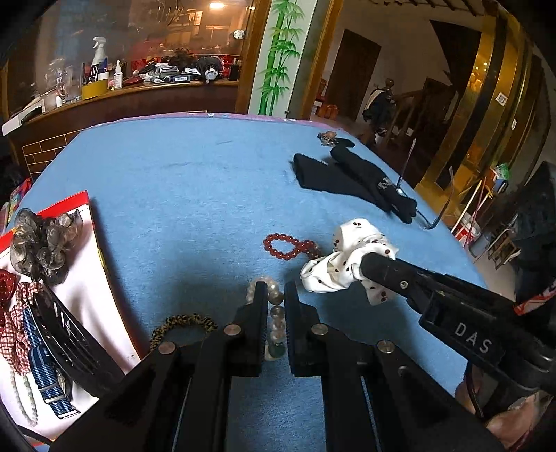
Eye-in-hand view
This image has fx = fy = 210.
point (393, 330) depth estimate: 7.6 inches
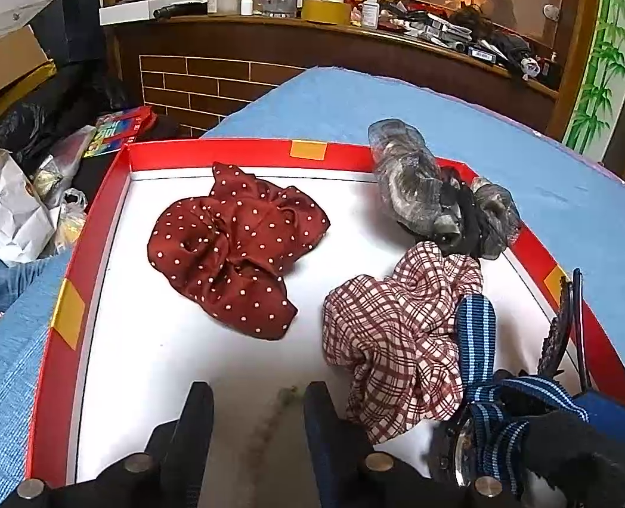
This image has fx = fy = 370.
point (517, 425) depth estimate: 3.8 inches
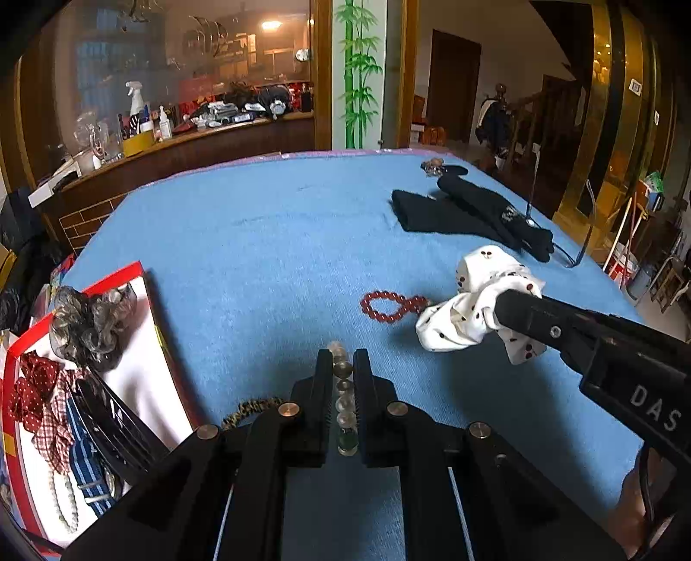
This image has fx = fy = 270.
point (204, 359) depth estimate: 7.6 inches
